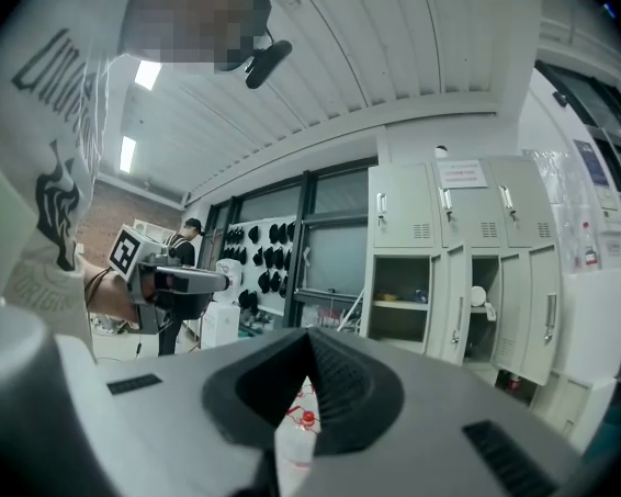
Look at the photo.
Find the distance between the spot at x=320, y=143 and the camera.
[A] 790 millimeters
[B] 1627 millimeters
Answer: B
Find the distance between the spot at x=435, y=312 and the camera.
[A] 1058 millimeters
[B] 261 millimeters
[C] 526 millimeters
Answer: C
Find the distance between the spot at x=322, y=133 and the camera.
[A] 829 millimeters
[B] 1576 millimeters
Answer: B
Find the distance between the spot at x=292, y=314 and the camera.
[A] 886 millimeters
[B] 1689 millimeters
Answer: B
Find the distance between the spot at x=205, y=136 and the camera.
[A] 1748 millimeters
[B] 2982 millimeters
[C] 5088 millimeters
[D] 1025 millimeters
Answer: A
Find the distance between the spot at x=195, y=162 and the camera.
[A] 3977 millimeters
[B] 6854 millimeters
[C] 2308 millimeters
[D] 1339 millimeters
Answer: C
